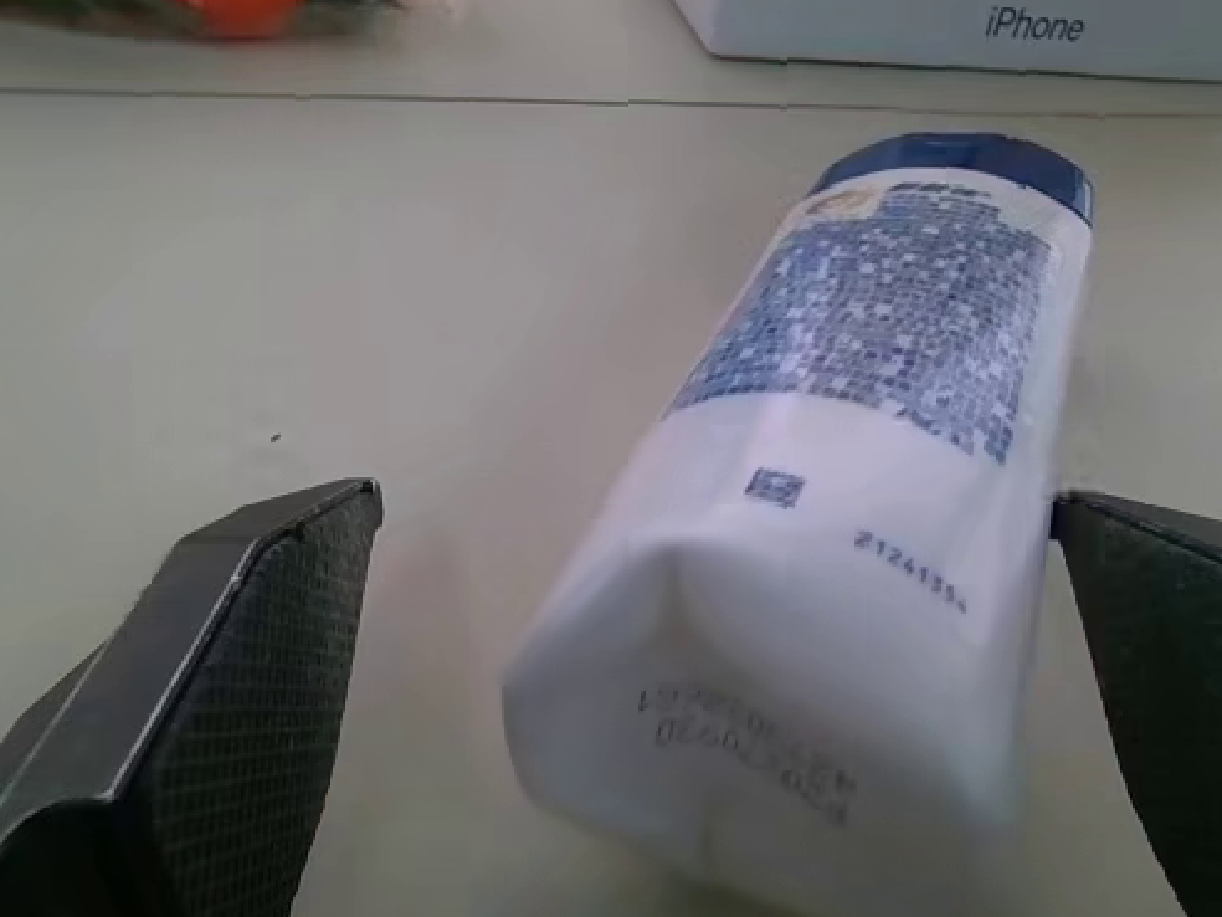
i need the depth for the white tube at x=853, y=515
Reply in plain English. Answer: The camera is separated from the white tube at x=853, y=515 by 8.0cm.
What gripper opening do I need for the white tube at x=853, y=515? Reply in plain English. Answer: A grasp on the white tube at x=853, y=515 requires a jaw opening of about 3.6cm.
